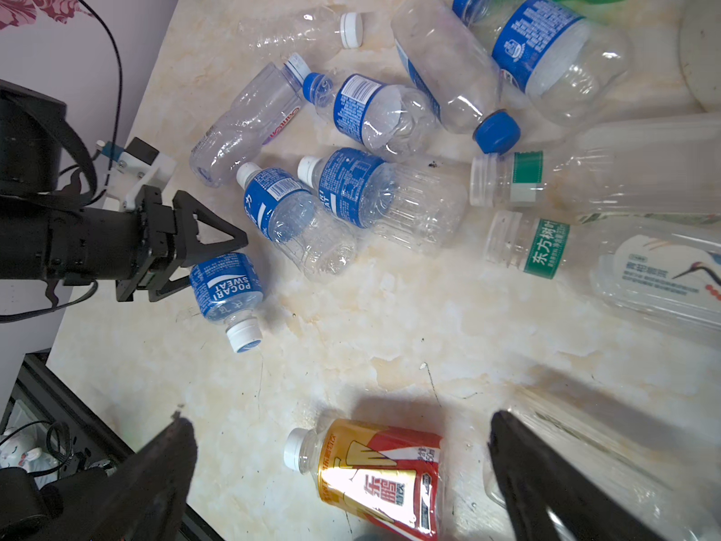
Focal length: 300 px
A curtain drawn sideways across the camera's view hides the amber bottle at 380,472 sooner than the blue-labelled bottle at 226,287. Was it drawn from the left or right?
right
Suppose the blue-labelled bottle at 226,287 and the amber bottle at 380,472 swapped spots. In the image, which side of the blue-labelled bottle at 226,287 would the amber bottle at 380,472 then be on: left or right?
left
